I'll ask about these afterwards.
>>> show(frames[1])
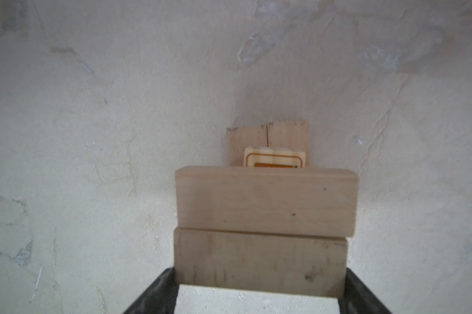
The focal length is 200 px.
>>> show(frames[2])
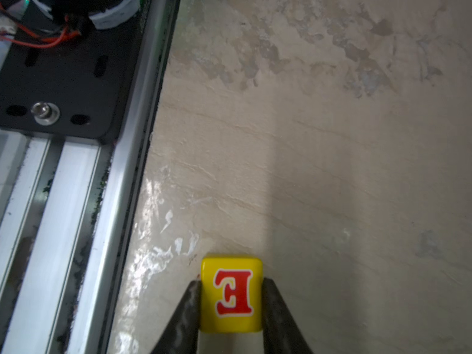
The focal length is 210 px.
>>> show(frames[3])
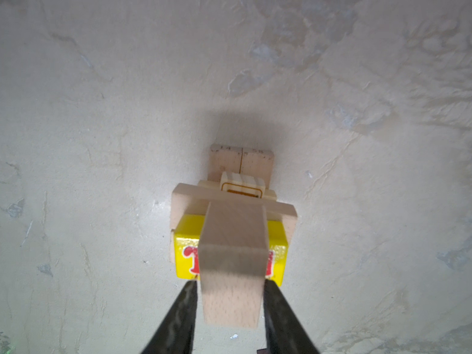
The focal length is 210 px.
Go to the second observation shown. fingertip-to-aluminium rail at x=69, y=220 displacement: left: 9 cm, up: 2 cm, forward: 3 cm
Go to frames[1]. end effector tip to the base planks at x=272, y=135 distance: 7 cm
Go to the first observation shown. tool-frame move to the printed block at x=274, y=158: right: 1 cm, up: 5 cm, forward: 3 cm
